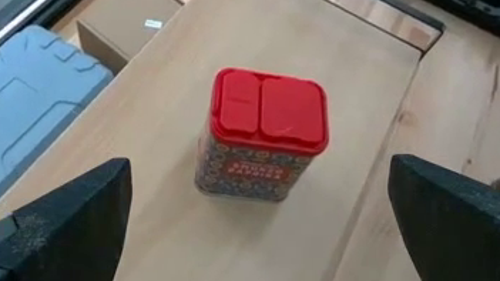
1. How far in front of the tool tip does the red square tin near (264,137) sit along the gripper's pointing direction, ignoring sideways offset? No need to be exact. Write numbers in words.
thirteen centimetres
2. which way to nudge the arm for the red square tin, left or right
right
